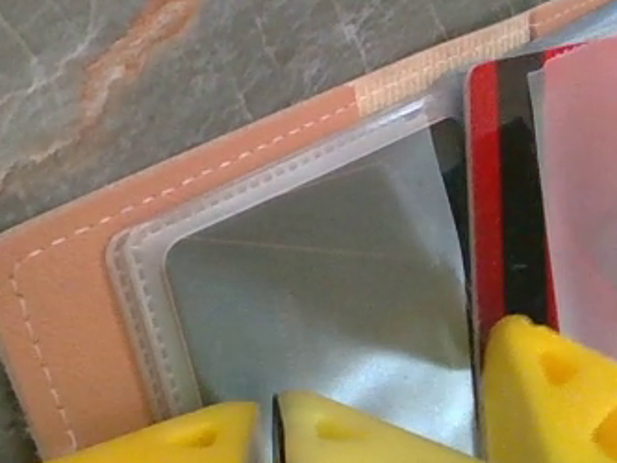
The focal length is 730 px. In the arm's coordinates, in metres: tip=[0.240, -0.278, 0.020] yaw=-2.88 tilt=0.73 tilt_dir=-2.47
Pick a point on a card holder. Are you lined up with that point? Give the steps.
Card holder: pixel (62, 319)
Spot straight below the gripper: (207, 400)
Gap right in the image ≈ -0.021 m
Gap up in the image ≈ 0.018 m
Image right, in the arm's axes = (cos(yaw), sin(yaw)) = (cos(-2.88), sin(-2.88)) = (-0.966, -0.259)
Image up, in the arm's axes = (-sin(yaw), cos(yaw)) = (0.259, -0.966)
Move = gap right × image right + gap up × image up = -0.021 × (-0.966, -0.259) + 0.018 × (0.259, -0.966) = (0.025, -0.012) m
Target = tip + move = (0.240, -0.278) + (0.025, -0.012) = (0.265, -0.290) m
Distance to move = √(0.025² + (-0.012)²) = 0.028 m
Lined up (within 0.02 m)? 0.028 ≥ 0.02, so no
